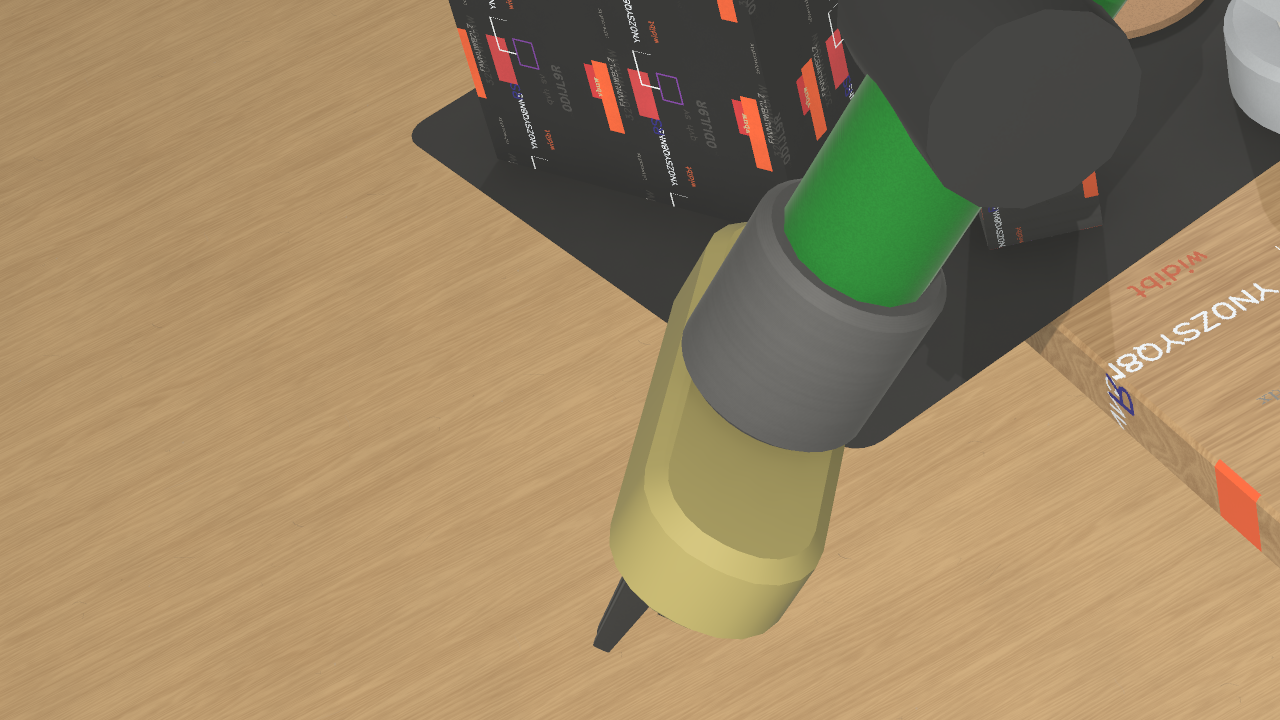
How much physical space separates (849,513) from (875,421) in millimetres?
1000

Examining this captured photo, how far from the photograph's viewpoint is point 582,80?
4.209ft

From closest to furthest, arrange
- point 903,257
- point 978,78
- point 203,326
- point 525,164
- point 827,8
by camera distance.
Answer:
point 978,78 → point 903,257 → point 827,8 → point 525,164 → point 203,326

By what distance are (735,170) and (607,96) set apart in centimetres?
6.4

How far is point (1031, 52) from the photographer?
70.9 cm

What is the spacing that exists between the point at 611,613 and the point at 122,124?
1.938 meters

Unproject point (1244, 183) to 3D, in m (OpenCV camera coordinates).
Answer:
(0.244, -0.071, 1.236)

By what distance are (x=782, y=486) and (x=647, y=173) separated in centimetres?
51.9

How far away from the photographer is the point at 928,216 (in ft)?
2.469

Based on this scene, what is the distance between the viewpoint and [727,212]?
1285 millimetres

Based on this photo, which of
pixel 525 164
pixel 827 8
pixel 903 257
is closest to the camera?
pixel 903 257

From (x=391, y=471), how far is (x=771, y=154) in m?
1.108

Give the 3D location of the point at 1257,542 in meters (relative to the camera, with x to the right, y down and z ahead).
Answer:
(0.226, 0.067, 1.122)

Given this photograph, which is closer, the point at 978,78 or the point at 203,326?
the point at 978,78

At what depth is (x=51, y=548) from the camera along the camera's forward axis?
2328 mm

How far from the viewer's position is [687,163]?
4.195 ft

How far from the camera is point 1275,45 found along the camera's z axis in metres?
1.242

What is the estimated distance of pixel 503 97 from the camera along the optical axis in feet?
4.341

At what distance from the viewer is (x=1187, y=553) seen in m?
2.074

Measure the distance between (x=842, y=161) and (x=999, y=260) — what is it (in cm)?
48.5

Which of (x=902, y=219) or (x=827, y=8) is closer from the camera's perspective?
(x=902, y=219)

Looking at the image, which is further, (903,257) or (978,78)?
(903,257)

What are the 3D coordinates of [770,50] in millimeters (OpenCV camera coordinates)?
(52, -122, 1212)
